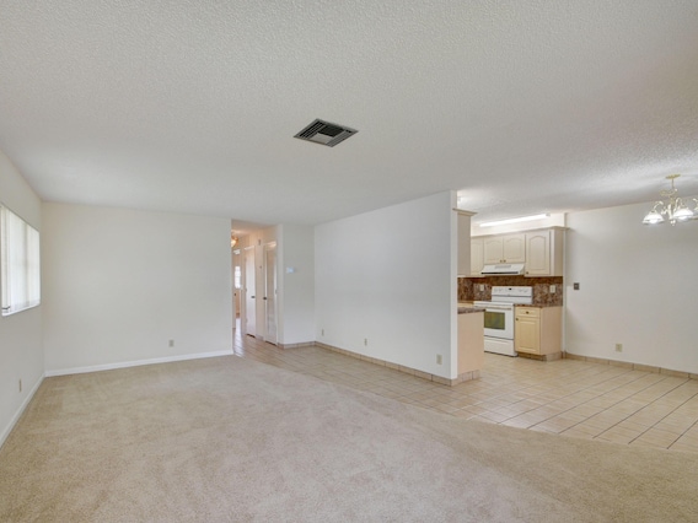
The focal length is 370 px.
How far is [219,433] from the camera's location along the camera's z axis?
3.18 m

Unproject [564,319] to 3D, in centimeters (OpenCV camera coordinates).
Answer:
(371, 100, 639)

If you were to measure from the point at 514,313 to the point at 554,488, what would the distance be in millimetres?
4423

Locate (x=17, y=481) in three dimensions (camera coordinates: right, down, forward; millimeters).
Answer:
(-2200, 1464, 2415)

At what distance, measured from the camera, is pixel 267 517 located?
82.0 inches

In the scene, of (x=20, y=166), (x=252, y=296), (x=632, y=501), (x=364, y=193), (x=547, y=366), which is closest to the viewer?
(x=632, y=501)

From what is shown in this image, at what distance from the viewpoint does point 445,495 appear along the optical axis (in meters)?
2.30

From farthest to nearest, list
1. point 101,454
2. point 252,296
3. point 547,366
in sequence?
point 252,296 → point 547,366 → point 101,454

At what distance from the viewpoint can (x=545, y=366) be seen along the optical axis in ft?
18.9

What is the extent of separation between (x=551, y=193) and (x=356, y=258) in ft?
10.1

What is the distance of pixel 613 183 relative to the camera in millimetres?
4257

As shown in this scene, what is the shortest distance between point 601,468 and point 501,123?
8.32 feet

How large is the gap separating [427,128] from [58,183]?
13.2 ft

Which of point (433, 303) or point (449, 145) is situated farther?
point (433, 303)

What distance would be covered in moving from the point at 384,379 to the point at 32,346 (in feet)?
14.1

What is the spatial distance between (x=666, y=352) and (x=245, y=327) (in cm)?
792

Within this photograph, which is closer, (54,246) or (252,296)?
(54,246)

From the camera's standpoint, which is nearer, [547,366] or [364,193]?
[364,193]

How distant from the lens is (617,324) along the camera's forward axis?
5730 mm

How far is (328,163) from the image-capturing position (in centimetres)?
345

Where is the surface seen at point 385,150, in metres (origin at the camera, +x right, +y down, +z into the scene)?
(0.30, -0.94, 3.11)

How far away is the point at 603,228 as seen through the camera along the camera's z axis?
590 centimetres

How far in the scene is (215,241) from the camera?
6390 mm
